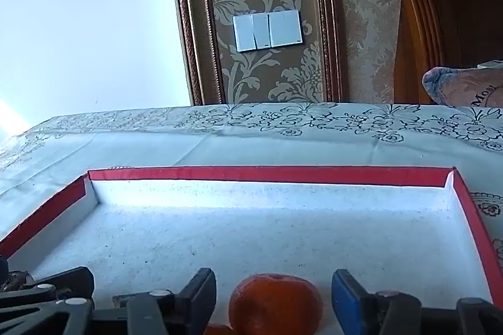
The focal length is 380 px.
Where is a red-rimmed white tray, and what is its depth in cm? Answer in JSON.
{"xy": [406, 229], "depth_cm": 25.3}
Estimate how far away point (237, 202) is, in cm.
30.4
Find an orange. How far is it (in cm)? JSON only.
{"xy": [274, 311], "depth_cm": 16.1}
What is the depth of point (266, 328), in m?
0.159
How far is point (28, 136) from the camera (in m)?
0.613
